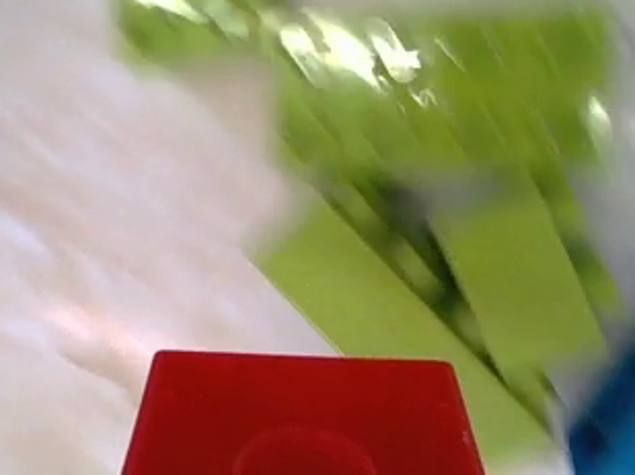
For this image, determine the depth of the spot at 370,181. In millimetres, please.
Maybe 158 mm.

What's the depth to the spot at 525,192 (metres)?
Depth: 0.145 m.

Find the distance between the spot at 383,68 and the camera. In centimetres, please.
About 15.3 cm.

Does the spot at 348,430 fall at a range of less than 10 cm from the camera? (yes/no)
yes

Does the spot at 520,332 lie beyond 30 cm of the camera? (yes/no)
no

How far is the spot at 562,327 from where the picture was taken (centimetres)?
Roughly 14.6 cm.

